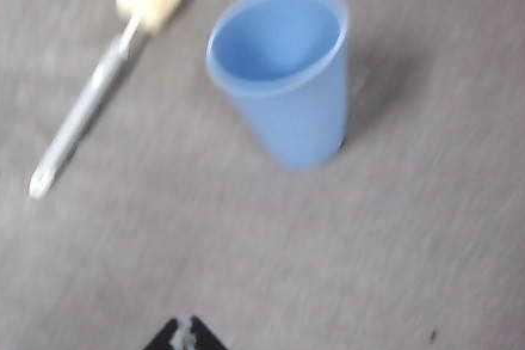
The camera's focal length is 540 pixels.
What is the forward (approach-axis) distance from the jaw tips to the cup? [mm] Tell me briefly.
Roughly 269mm ahead of the tips.
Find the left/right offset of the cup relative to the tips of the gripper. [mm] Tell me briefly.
Close to 63mm right.
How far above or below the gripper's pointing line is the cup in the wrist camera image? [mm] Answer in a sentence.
Moving 53mm up aligns it.
